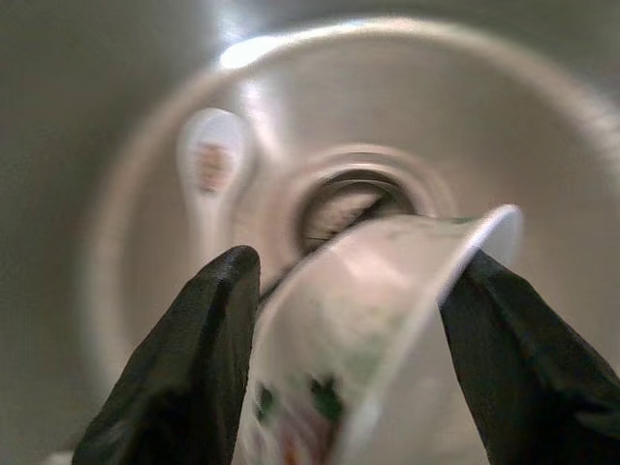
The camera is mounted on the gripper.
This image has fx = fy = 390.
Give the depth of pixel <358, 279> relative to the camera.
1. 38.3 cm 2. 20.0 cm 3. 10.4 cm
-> 3
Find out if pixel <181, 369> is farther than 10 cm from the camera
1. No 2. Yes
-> 1
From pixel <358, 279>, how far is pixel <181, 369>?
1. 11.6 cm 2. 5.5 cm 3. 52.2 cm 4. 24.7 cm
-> 2
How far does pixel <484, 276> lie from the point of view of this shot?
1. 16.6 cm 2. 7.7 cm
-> 2
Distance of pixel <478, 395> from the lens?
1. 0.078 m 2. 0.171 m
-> 1
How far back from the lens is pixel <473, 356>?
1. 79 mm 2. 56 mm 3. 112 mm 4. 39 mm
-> 1
